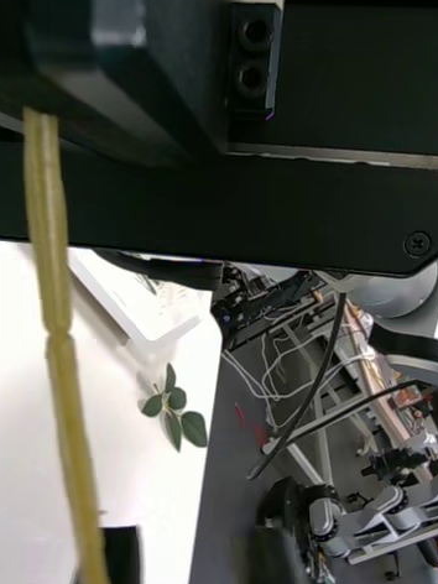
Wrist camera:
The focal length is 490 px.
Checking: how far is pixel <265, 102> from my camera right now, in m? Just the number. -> 0.075
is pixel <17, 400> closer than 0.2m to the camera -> no
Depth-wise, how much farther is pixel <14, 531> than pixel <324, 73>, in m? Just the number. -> 0.301
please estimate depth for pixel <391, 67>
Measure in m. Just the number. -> 0.076
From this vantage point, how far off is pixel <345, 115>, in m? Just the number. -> 0.078
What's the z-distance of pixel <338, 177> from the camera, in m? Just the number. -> 0.081
